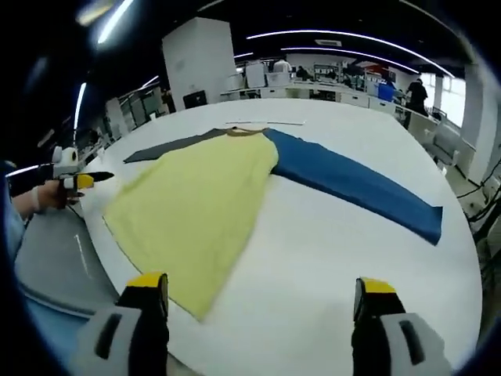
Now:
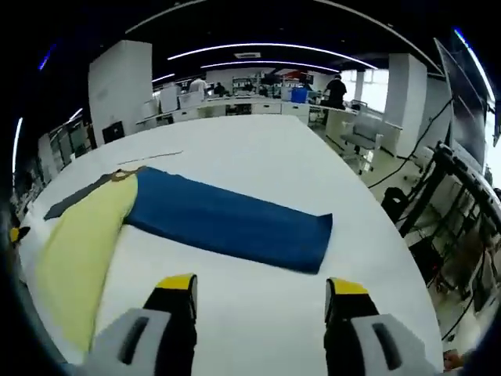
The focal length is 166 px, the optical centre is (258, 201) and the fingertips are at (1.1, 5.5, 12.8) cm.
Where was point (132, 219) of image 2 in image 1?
[283, 171]
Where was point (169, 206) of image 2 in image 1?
[321, 167]
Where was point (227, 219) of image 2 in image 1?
[375, 189]
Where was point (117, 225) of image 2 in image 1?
[266, 173]
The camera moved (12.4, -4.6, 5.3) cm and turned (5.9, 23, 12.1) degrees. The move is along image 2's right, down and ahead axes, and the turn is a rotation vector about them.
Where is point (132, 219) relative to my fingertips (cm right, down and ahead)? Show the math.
In image 1: (283, 171)
Lens distortion: too large to triangulate
Depth by eye ≈ 20.5 cm
Right of the camera ≈ -19.8 cm
Down from the camera ≈ 2.9 cm
From the fingertips = (right, down, depth) - fingertips = (-19.8, 2.9, 20.5) - (1.1, 5.5, 12.8) = (-20.9, -2.6, 7.7) cm
If I closed now, would that point be between the fingertips? no
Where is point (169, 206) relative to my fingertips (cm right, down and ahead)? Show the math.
In image 1: (321, 167)
Lens distortion: too large to triangulate
Depth by eye ≈ 23.3 cm
Right of the camera ≈ -13.9 cm
Down from the camera ≈ 0.8 cm
From the fingertips = (right, down, depth) - fingertips = (-13.9, 0.8, 23.3) - (1.1, 5.5, 12.8) = (-15.0, -4.7, 10.5) cm
If I closed now, would that point be between the fingertips? no
